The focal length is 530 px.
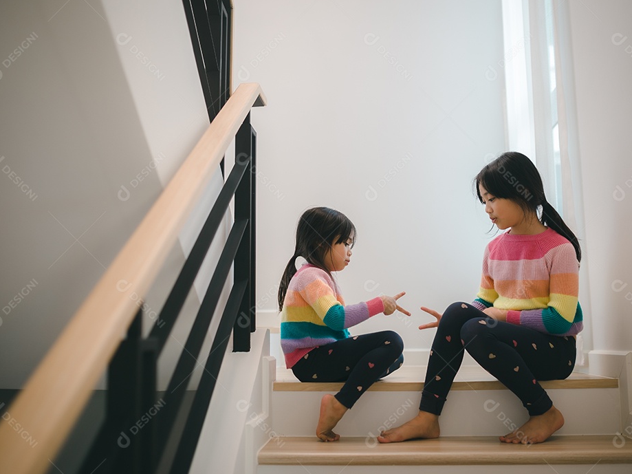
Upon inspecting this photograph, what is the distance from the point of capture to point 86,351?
533 millimetres

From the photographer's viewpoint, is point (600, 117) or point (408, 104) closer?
point (600, 117)

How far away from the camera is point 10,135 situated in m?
1.29

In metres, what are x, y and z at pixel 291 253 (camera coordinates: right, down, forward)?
(-0.11, 0.08, 2.52)

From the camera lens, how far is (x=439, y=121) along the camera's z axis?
8.37ft

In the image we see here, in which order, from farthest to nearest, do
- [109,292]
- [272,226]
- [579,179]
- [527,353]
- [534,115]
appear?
[272,226]
[534,115]
[579,179]
[527,353]
[109,292]

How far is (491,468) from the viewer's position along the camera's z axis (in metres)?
1.21

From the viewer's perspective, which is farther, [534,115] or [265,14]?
[265,14]

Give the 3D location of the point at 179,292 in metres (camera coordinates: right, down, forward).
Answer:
(-0.22, 0.09, 0.87)

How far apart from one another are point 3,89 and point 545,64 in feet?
5.87

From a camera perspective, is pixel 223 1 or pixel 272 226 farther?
pixel 272 226

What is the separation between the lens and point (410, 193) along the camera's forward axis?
8.25 feet

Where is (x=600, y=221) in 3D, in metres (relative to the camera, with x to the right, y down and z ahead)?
(0.86, -0.05, 1.59)

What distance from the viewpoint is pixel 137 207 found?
1.48m

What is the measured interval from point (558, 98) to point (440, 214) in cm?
84

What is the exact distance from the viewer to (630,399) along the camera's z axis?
1391mm

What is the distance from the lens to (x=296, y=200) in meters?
2.54

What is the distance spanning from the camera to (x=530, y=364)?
143 centimetres

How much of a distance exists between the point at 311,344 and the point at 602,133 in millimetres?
1074

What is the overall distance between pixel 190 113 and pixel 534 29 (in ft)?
4.61

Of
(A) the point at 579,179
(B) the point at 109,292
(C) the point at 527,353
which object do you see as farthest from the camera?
(A) the point at 579,179

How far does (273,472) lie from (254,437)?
0.09 meters

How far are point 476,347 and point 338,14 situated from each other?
1.90 m
